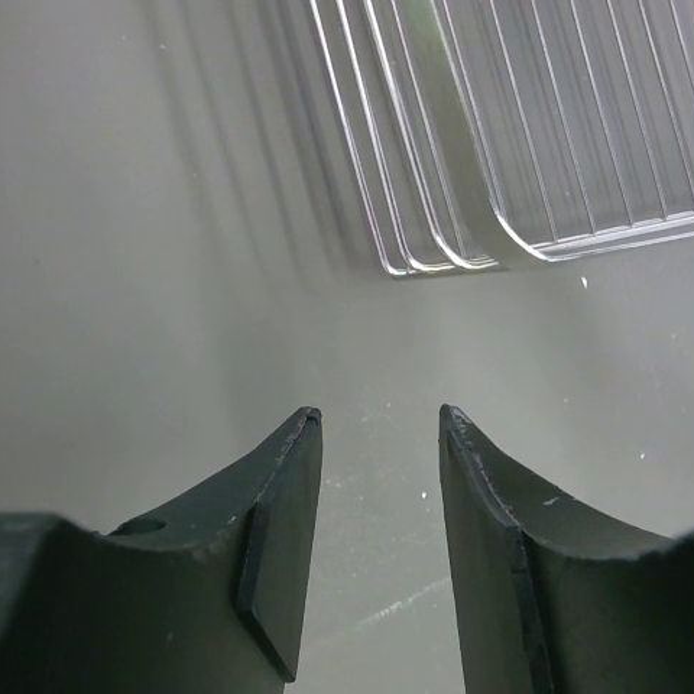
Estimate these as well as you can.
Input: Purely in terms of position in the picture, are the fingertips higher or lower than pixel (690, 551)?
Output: In the picture, the fingertips appear higher than pixel (690, 551).
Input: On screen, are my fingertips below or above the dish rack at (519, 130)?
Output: The fingertips appear below the dish rack at (519, 130) in the photo.
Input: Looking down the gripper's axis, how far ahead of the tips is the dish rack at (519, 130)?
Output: Approx. 21.1 cm.
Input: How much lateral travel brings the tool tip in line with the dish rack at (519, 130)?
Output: Should be 7.7 cm to the right.
